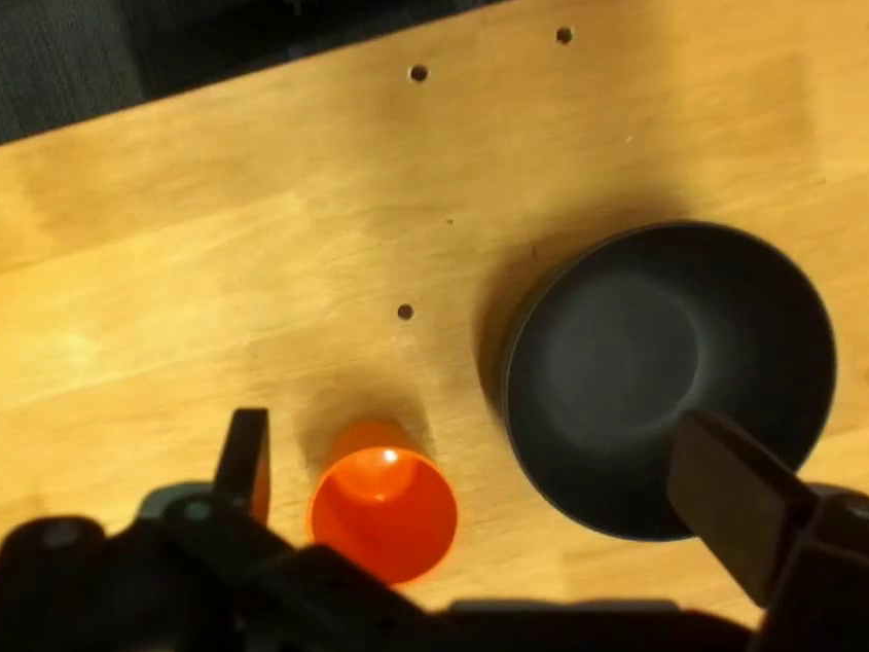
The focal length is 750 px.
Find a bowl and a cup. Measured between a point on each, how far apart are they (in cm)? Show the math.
Bowl: pixel (621, 354), depth ≈ 45.4 cm
Cup: pixel (384, 511), depth ≈ 46.9 cm
Gap in the image plane ≈ 17.2 cm
Depth gap = 46.9 − 45.4 = 1.5 cm
Distance = √(gap in the image plane² + depth gap²) = √(17.2² + 1.5²) = 17.3 cm
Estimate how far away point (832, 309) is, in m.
0.454
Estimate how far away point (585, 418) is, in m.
0.462
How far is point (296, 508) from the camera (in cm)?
47.7
